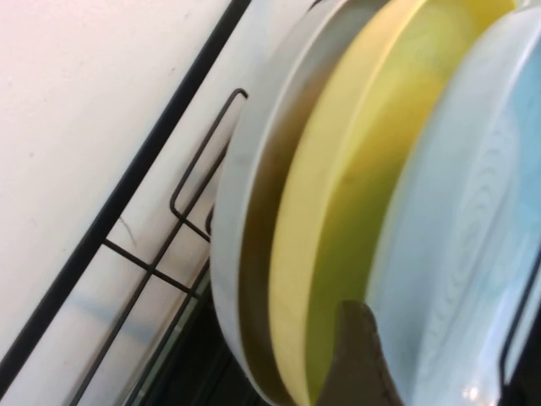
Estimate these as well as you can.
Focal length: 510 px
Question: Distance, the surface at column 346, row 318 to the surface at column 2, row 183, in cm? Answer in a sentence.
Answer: Measured point to point, the surface at column 346, row 318 and the surface at column 2, row 183 are 20.3 cm apart.

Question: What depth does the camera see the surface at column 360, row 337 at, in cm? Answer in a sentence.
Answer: The camera is separated from the surface at column 360, row 337 by 9.4 cm.

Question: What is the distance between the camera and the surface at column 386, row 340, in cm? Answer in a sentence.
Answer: Measured from the camera, the surface at column 386, row 340 is 12.9 cm away.

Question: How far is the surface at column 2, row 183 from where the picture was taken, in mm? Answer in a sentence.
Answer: The distance between the lens and the surface at column 2, row 183 is 244 mm.

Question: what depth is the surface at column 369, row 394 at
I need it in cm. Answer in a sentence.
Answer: Relative to the camera, the surface at column 369, row 394 sits at a depth of 7.6 cm.

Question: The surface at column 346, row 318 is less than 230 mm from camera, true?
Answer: yes

